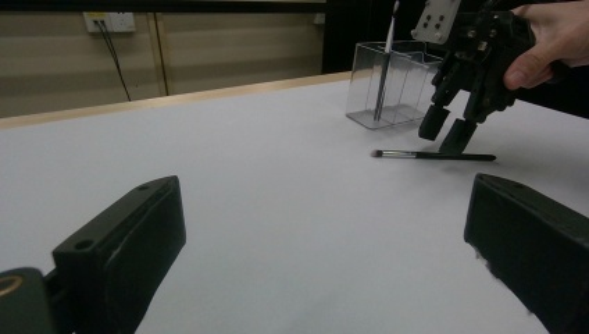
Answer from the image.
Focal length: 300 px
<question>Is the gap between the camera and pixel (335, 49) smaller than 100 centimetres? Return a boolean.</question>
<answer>False</answer>
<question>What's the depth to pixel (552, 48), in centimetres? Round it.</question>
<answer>26 centimetres</answer>
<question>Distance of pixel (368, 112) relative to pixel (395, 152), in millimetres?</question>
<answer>80 millimetres</answer>
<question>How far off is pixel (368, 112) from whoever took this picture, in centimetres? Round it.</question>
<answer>40 centimetres</answer>
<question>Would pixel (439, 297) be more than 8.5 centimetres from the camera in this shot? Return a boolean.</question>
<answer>True</answer>
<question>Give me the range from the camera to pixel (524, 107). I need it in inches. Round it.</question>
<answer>21 inches</answer>
